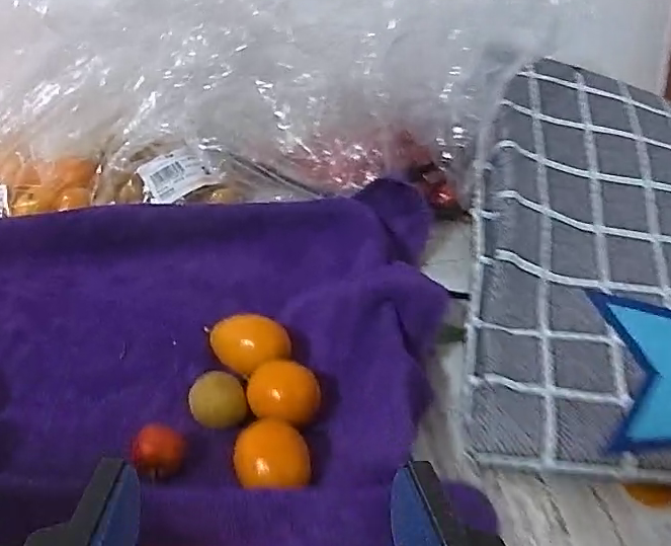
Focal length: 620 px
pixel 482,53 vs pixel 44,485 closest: pixel 44,485
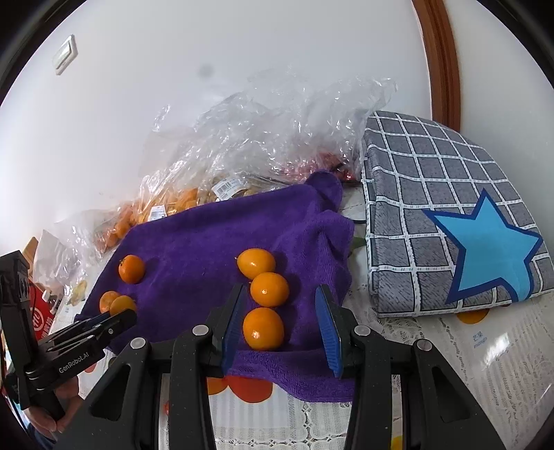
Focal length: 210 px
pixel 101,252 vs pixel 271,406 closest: pixel 271,406
